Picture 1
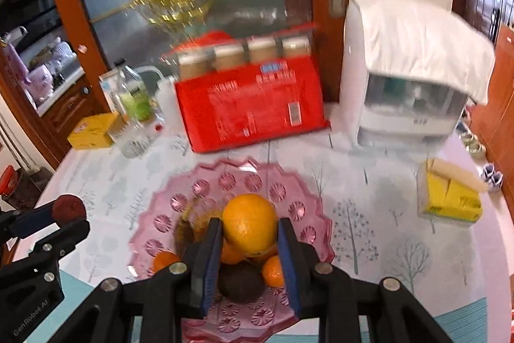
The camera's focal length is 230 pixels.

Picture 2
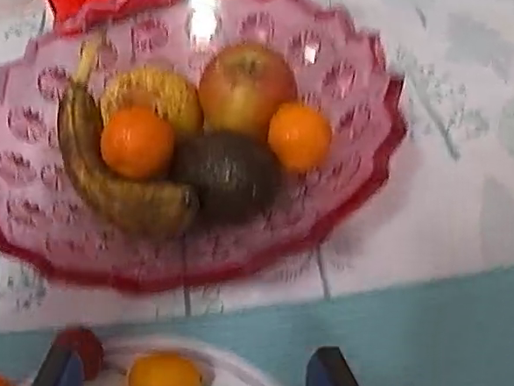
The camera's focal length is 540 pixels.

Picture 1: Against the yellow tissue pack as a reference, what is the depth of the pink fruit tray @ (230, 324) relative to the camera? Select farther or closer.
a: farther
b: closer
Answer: b
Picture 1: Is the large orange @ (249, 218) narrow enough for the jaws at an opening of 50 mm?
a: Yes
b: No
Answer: a
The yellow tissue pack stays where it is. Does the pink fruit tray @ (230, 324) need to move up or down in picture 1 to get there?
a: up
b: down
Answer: a
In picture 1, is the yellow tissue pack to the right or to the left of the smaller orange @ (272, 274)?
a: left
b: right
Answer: a
